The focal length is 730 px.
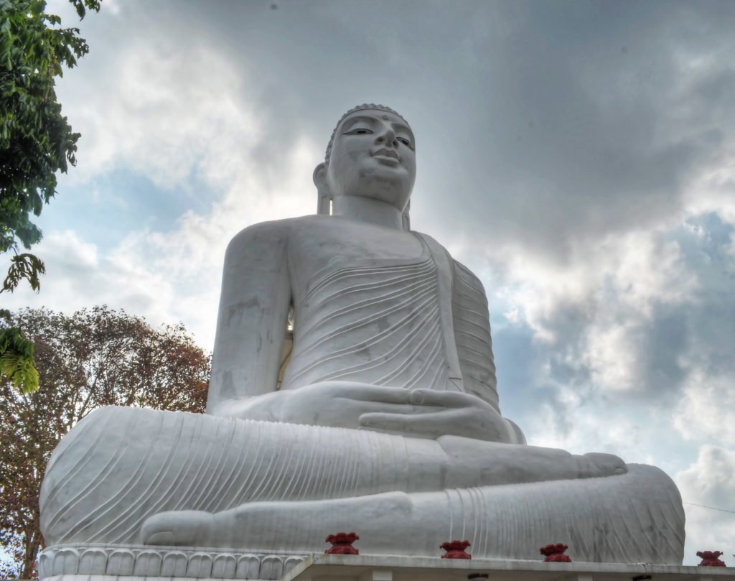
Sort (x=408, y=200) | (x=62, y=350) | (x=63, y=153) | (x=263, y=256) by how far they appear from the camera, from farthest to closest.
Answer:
(x=62, y=350)
(x=63, y=153)
(x=408, y=200)
(x=263, y=256)

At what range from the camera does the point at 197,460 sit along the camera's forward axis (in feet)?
12.8

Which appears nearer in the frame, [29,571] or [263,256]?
[263,256]

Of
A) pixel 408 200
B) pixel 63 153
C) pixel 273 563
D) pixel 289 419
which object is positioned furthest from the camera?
pixel 63 153

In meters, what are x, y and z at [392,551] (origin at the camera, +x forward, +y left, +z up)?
(3.86, -0.13, -1.38)

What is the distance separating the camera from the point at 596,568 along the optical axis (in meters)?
2.97

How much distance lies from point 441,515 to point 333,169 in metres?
3.63

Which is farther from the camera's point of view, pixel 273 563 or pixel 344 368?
pixel 344 368

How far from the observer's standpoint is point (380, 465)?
420 cm

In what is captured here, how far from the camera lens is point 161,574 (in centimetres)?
349

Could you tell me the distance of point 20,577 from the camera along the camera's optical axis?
36.3 feet

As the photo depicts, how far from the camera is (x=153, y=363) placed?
495 inches

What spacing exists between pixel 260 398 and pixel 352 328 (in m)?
0.91

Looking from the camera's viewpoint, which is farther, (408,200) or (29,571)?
(29,571)

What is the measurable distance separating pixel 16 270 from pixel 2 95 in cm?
199

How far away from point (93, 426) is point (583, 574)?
8.28ft

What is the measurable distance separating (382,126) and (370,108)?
32 centimetres

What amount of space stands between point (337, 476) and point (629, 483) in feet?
6.07

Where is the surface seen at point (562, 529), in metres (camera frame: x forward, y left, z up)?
(4.20, -1.12, -1.37)

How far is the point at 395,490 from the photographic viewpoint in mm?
4195

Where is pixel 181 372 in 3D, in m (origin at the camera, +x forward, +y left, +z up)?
(12.76, 3.24, -1.43)

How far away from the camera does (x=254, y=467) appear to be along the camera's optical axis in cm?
397

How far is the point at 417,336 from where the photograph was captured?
5.50 metres
